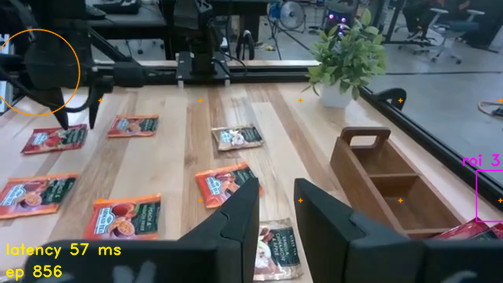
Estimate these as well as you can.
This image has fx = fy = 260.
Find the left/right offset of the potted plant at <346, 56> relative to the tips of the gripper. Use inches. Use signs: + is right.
6.3
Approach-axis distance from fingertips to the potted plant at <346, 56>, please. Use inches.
15.5
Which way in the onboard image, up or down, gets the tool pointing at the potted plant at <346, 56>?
up
